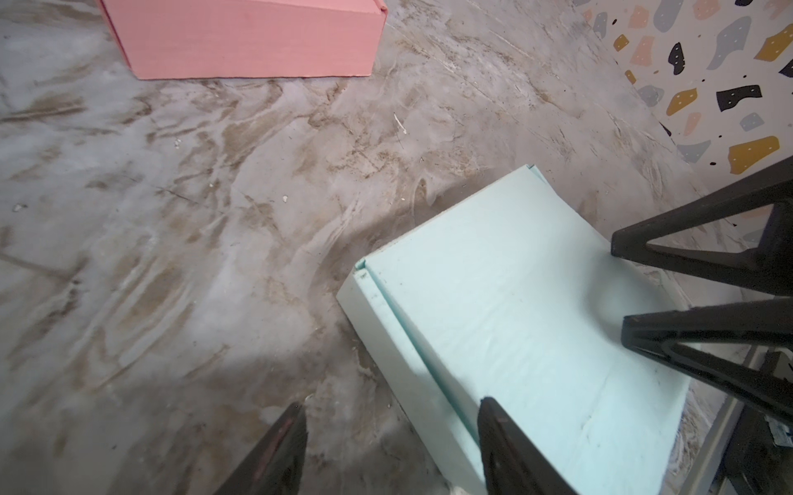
tool tip to the pink box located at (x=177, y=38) along axis: 11.6 centimeters
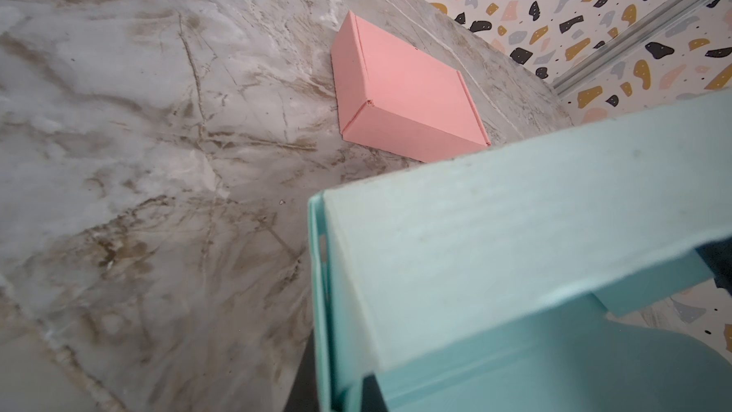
tool tip to the pink box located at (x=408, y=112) along axis: 16.7 centimeters
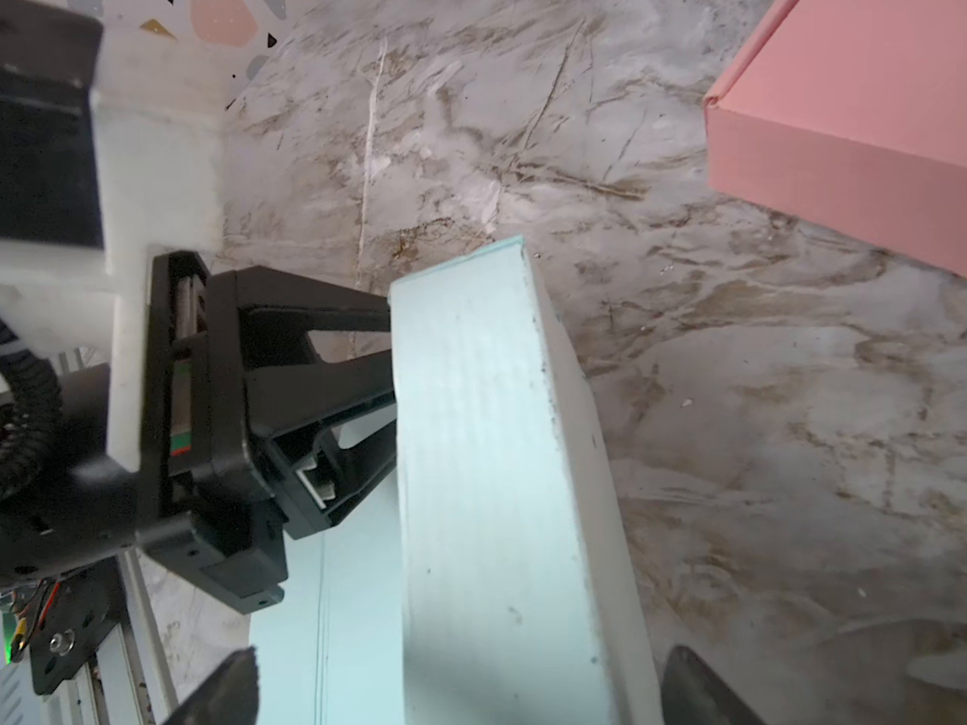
tool tip to the pink box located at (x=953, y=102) along axis: 11.0 centimeters
